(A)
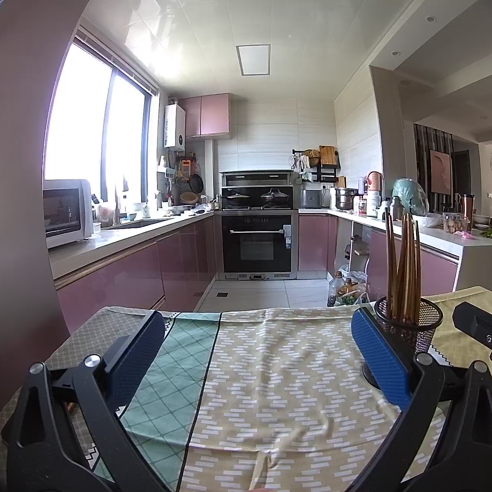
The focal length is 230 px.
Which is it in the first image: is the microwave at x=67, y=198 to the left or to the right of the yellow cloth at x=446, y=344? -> Left
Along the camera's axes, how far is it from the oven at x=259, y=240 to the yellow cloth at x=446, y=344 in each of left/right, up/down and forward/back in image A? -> Right 11.5 inches / down 8.5 inches / back 90.2 inches
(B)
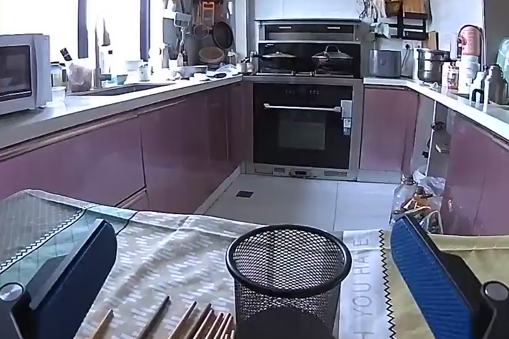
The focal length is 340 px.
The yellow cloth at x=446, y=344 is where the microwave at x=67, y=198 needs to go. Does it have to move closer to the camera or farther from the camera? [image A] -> Closer
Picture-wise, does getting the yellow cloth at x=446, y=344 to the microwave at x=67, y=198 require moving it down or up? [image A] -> Up
